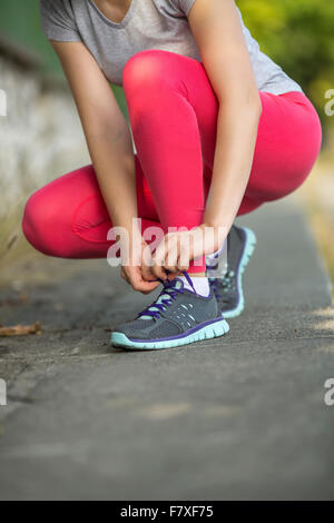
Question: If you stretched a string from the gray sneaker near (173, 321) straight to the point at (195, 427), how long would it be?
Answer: roughly 1.4 ft

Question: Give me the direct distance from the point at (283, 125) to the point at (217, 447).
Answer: roughly 2.8 ft

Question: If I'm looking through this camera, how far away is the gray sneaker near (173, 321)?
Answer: roughly 6.8 ft

